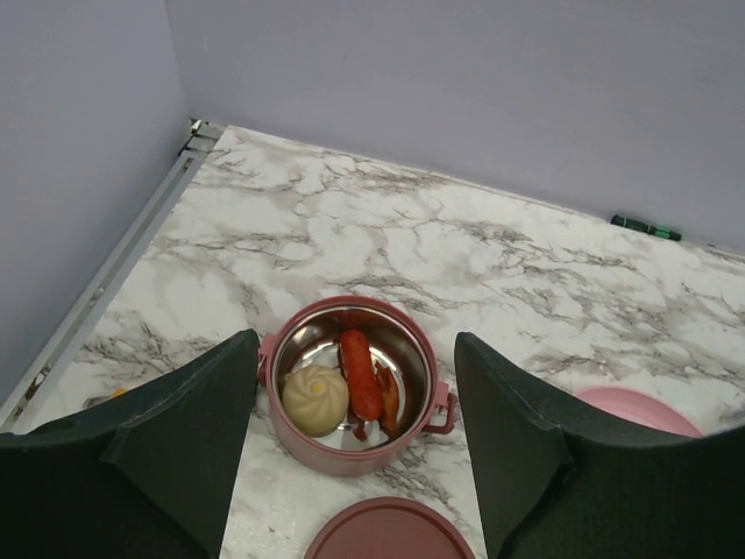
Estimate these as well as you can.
If you spun the picture half a turn, which of the maroon disc lid or the red sausage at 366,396 would sit higher in the frame?
Answer:
the maroon disc lid
From the camera's own point of view, is the pink plate at 630,404 toward its right or left?
Answer:
right
